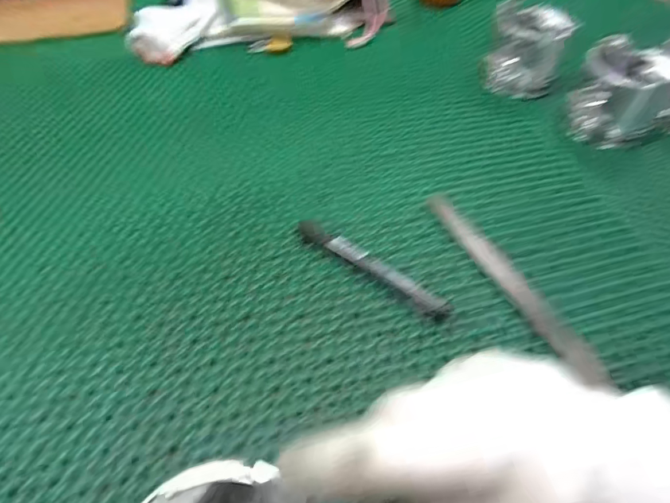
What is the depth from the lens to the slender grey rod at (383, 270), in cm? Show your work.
Edge pixels: (297, 223), (449, 313)
Physical size across the view ≈ 14.8 cm
Size in the image = √((449 - 297)² + (313 - 223)²) = 177 px
Focal length ≈ 420 px
Distance from the camera = focal length × physical size / size in the image = 420 × 14.8 / 177 = 35.1 cm
